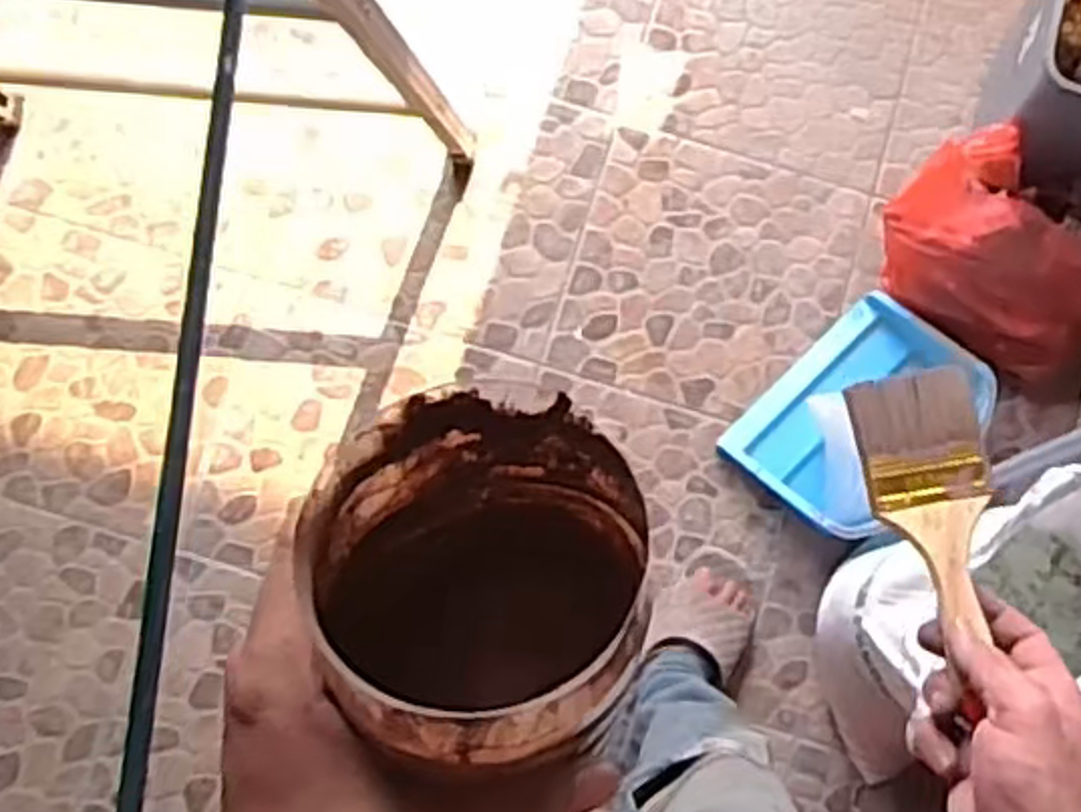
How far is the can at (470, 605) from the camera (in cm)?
32.7
